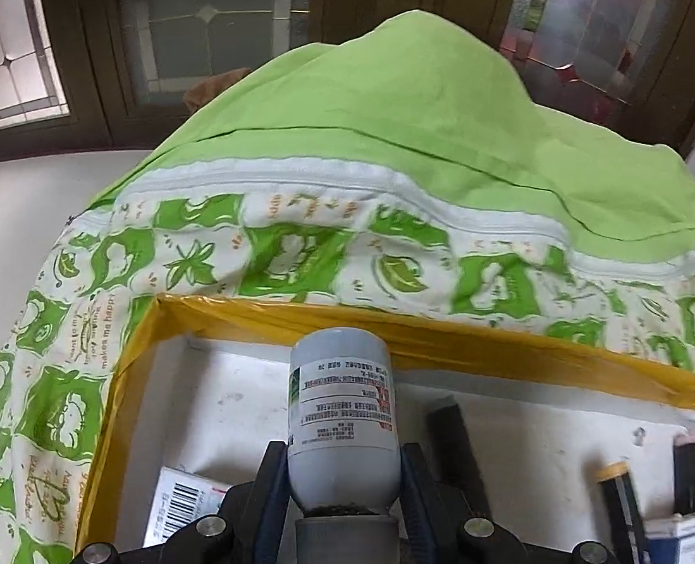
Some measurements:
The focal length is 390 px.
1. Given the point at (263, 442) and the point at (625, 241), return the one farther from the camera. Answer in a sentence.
When the point at (263, 442) and the point at (625, 241) are compared by camera distance, the farther is the point at (625, 241).
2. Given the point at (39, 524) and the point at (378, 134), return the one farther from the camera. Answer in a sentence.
When the point at (39, 524) and the point at (378, 134) are compared by camera distance, the farther is the point at (378, 134).
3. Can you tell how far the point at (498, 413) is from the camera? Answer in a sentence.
Looking through the camera, the point at (498, 413) is about 157 millimeters away.
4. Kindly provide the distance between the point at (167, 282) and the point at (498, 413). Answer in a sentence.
Measured in 3D, the distance from the point at (167, 282) to the point at (498, 413) is 157 millimeters.
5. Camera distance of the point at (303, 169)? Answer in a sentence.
The photo places the point at (303, 169) at a depth of 156 millimeters.
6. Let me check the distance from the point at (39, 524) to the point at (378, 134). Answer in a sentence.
The distance of the point at (39, 524) from the point at (378, 134) is about 218 millimeters.
